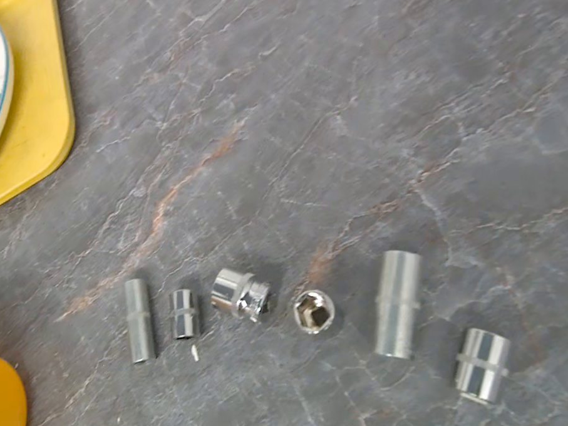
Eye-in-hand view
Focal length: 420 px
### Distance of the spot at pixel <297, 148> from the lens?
25.9 cm

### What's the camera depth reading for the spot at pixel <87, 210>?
29.3 cm

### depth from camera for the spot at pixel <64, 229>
29.4 cm

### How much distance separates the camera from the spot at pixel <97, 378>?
24.6 cm

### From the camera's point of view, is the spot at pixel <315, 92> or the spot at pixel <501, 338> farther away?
The spot at pixel <315, 92>

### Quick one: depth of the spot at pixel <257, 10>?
30.3 cm

